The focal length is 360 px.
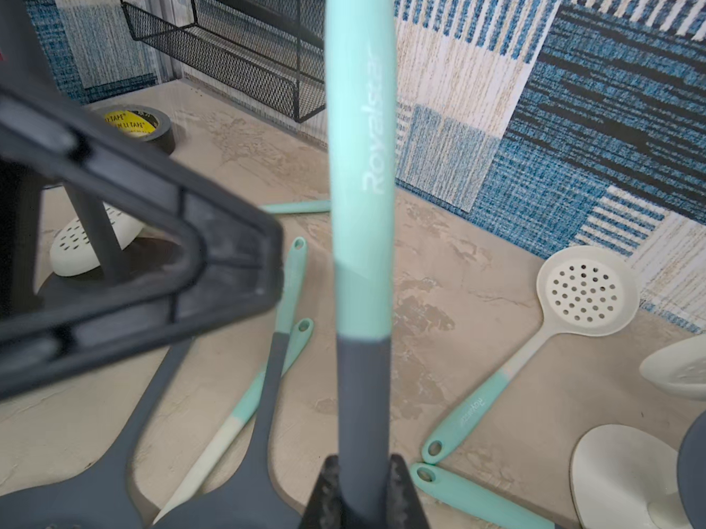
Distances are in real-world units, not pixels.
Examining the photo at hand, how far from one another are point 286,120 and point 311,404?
1.678ft

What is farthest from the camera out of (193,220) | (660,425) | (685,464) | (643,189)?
(643,189)

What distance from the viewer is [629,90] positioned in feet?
1.27

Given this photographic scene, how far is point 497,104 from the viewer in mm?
465

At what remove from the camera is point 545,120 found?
17.44 inches

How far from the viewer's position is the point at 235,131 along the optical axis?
59.5cm

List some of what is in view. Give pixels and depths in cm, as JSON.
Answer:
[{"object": "skimmer", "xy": [362, 196], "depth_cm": 6.9}]

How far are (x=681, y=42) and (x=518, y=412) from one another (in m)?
0.37

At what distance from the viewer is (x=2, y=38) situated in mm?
203

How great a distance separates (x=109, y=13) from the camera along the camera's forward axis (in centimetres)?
62.8

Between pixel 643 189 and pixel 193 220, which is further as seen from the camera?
pixel 643 189

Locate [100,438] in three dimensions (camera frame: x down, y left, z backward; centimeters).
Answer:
(12.0, 18.6, -26.4)

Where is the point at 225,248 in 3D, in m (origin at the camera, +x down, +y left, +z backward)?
(-0.003, 0.025, -0.070)

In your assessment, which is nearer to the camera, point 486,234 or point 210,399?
point 210,399

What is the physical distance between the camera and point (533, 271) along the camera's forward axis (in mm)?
467

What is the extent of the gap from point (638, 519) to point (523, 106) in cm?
41.4

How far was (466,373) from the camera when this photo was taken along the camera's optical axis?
0.35 m

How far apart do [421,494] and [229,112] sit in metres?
0.61
